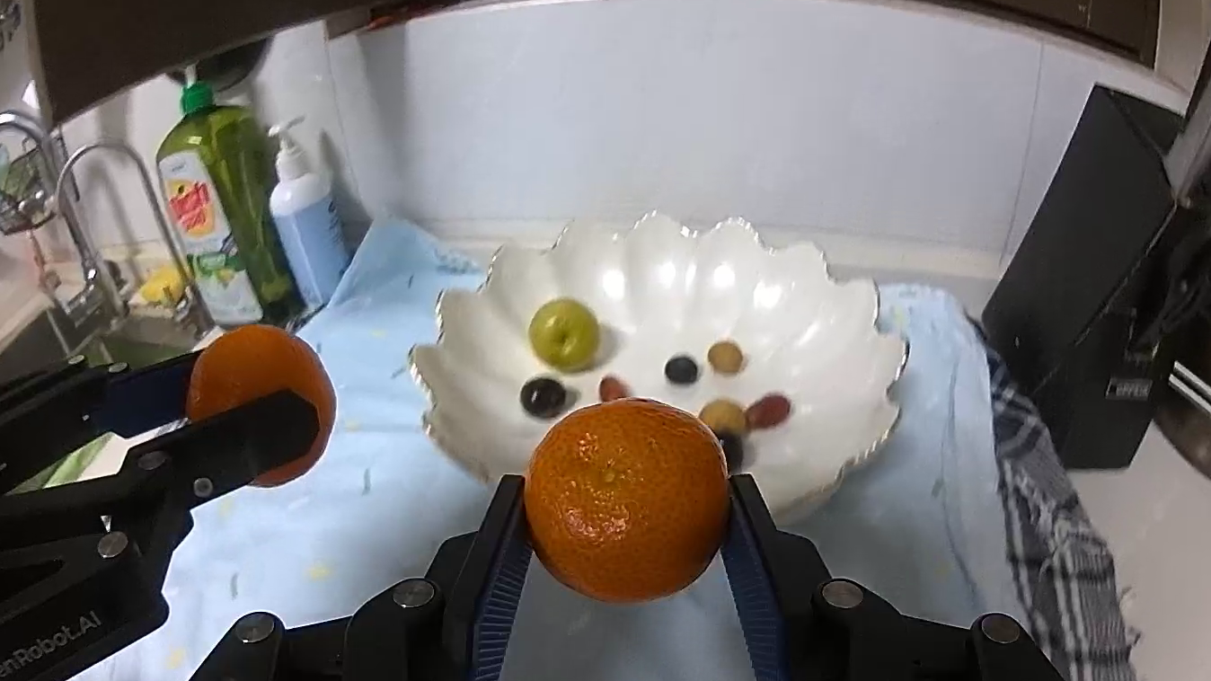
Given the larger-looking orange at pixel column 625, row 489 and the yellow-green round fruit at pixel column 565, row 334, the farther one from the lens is the yellow-green round fruit.
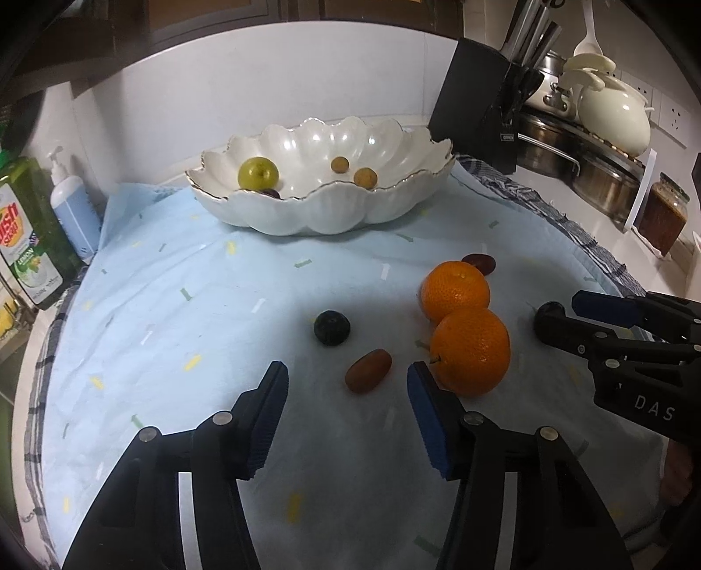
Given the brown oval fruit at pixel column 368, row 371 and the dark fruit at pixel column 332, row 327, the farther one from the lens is the dark fruit.
